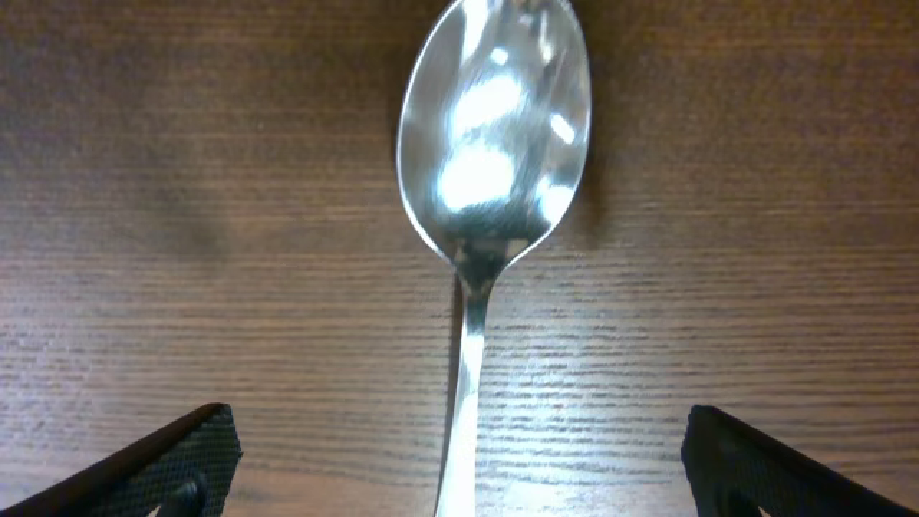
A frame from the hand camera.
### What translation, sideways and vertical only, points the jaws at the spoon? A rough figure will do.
1 centimetre right and 6 centimetres up.

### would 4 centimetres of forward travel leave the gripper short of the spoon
No.

